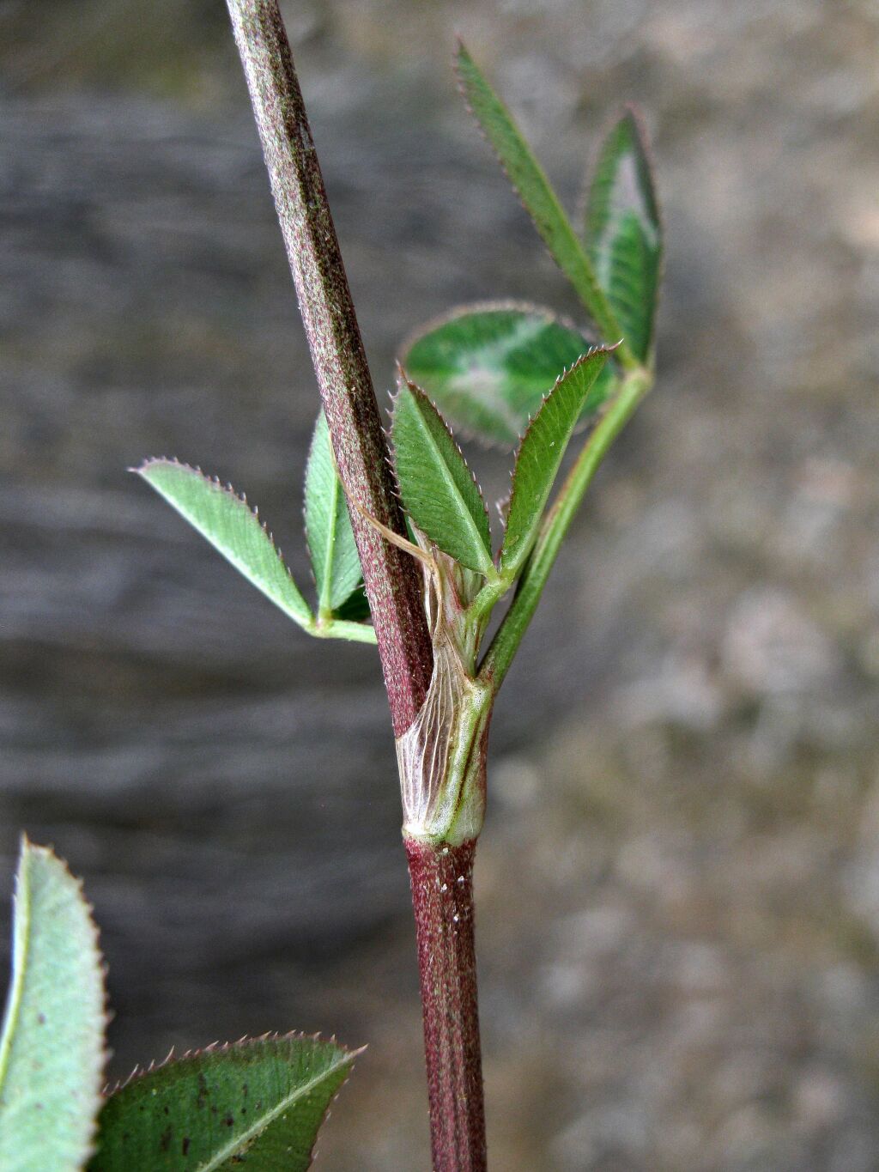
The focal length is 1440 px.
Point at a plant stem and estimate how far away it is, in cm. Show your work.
Pixel: (382, 566)
Opposite edges: (267, 0), (481, 1165)
Size in pixels = √((481 − 267)² + (1165 − 0)²) = 1184 px
Physical size ≈ 3.8 cm
Distance = focal length × physical size / size in pixels = 1440 × 3.8 / 1184 = 4.6 cm
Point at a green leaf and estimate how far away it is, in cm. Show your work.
Pixel: (535, 193)
Opposite edges: (459, 44), (626, 355)
Size in pixels = √((626 − 459)² + (355 − 44)²) = 353 px
Physical size ≈ 1.5 cm
Distance = focal length × physical size / size in pixels = 1440 × 1.5 / 353 = 6.1 cm
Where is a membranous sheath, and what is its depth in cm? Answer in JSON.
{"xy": [445, 715], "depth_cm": 4.6}
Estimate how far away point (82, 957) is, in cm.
4.1
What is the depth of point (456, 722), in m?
0.046
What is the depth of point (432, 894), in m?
0.047
